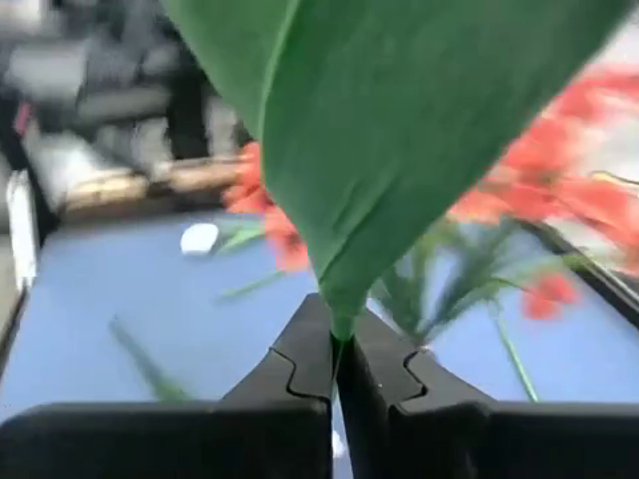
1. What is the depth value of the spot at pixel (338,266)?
Approx. 3.3 in
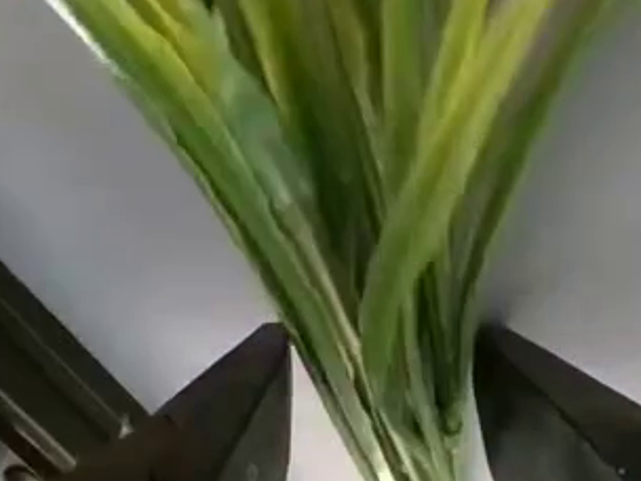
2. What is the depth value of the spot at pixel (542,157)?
Approx. 3.4 in
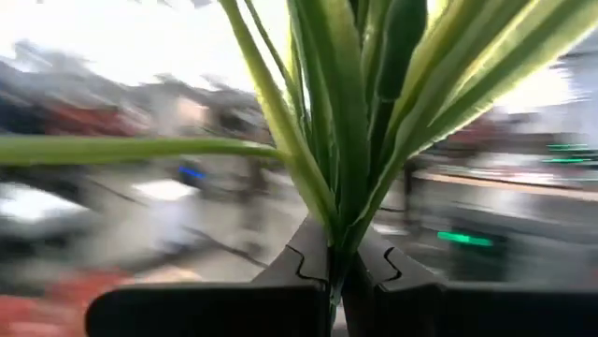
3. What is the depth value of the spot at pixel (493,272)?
Approx. 91.3 in
